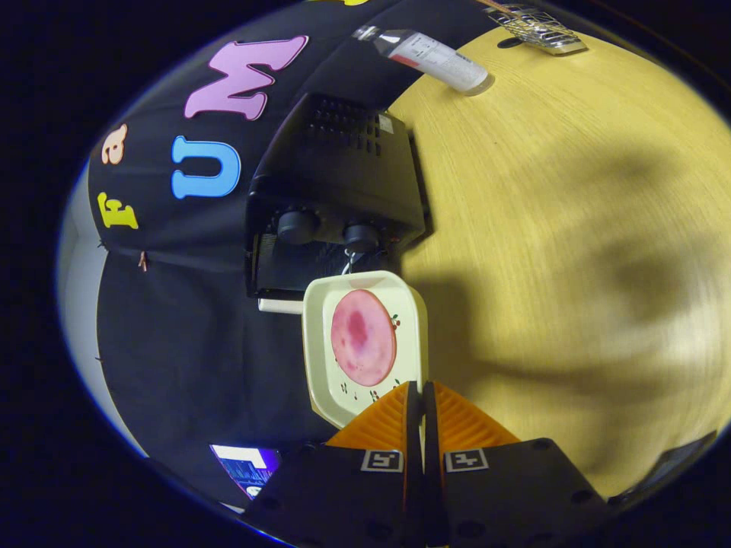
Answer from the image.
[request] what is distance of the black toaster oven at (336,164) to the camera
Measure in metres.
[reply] Close to 0.225 m.
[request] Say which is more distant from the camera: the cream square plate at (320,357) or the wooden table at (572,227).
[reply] That's the cream square plate.
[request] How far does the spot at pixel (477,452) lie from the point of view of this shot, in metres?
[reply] Estimated at 0.056 m.
